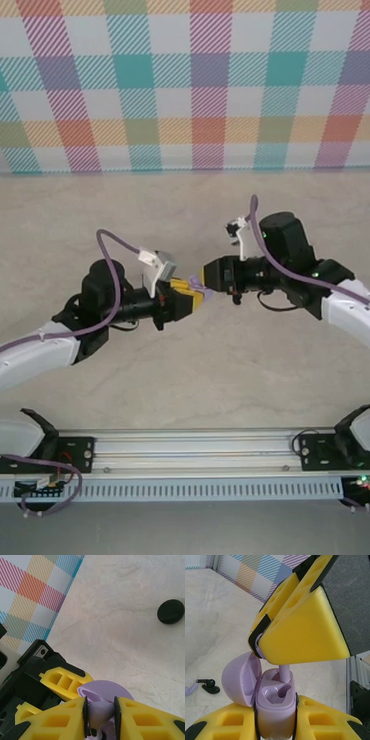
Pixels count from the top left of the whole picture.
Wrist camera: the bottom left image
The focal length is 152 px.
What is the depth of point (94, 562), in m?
0.555
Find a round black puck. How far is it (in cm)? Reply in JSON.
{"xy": [170, 611], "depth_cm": 28.1}
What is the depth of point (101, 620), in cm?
44.1
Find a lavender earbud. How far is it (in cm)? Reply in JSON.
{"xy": [101, 710], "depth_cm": 8.5}
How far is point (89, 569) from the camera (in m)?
0.569
